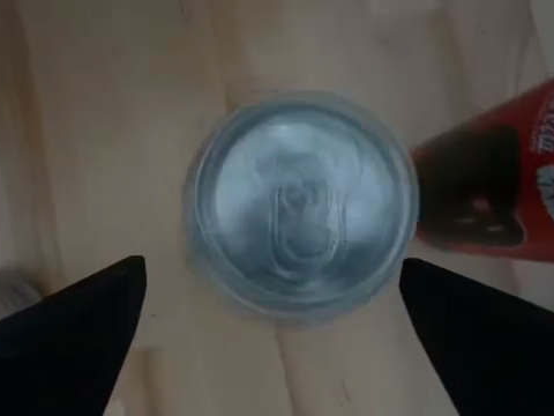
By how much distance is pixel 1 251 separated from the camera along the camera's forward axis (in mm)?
202

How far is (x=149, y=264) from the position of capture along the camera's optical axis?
0.207 m

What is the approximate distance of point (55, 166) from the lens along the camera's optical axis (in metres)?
0.207

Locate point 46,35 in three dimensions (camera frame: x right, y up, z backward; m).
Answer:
(-0.138, 0.104, -0.212)

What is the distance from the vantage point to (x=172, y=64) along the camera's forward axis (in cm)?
21.6

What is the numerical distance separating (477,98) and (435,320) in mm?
178

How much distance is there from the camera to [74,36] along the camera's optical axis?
0.700ft

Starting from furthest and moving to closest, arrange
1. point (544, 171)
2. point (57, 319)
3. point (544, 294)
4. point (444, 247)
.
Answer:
point (544, 294), point (444, 247), point (544, 171), point (57, 319)

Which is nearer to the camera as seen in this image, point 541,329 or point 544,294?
point 541,329

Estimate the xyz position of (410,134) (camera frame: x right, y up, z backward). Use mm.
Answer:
(76, 42, -223)

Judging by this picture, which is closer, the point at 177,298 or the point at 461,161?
the point at 461,161

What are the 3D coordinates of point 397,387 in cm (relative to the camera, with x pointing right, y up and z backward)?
(6.6, -10.0, -21.2)

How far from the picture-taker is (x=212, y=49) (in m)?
0.219

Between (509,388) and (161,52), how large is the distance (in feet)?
0.725

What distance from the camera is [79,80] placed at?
0.695 feet

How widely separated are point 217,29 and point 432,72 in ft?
0.422

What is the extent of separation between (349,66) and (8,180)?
211mm

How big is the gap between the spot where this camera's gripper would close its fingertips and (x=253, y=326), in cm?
11.0

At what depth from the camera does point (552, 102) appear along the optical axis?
113 mm

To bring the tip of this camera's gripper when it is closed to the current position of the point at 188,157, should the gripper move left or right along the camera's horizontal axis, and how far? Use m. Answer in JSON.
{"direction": "left", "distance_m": 0.051}

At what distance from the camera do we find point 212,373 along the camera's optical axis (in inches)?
8.08

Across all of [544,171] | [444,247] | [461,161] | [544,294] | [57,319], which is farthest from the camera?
[544,294]

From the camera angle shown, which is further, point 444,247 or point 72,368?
point 444,247

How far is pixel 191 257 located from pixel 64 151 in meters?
0.097

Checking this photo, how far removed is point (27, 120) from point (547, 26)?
31.2 centimetres

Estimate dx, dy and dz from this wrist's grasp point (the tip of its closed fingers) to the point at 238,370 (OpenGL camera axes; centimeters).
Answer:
(-2.2, -7.1, -9.6)

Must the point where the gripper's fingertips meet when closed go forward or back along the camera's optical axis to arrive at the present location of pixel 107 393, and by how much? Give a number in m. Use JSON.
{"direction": "back", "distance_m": 0.029}
